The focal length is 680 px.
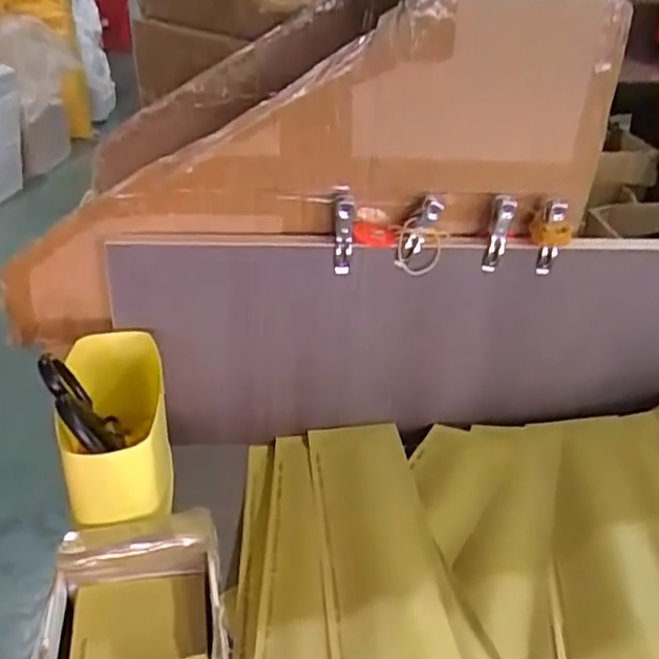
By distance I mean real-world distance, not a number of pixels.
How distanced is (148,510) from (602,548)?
1.010ft

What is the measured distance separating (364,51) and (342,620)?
378 mm

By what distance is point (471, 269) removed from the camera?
1.796 feet

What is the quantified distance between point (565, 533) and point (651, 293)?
22.3cm

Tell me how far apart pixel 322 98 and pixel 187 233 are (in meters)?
0.148

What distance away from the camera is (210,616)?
40.4 cm

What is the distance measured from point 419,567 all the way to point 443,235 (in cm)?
24.8

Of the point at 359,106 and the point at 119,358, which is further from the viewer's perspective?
the point at 119,358

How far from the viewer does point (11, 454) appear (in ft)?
6.379

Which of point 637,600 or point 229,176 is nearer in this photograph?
point 637,600

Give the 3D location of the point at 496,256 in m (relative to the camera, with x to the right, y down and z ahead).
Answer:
(0.133, -0.058, 0.541)

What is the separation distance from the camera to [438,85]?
52.2cm

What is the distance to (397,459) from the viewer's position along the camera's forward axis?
584 millimetres

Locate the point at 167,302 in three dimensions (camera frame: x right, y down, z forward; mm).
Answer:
(-136, -22, 572)

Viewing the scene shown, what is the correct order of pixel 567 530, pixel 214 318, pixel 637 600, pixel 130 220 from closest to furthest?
pixel 637 600, pixel 567 530, pixel 130 220, pixel 214 318

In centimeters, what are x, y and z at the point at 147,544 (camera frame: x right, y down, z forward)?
(-11.8, 13.9, 44.2)

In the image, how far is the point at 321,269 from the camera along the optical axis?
546mm

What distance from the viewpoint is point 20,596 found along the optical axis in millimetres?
1202

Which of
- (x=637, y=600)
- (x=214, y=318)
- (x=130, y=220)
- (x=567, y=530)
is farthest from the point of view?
(x=214, y=318)

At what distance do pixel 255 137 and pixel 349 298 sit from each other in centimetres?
14.9

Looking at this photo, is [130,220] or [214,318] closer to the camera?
[130,220]

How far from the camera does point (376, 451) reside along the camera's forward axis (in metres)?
0.596

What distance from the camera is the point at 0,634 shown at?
1.168 m
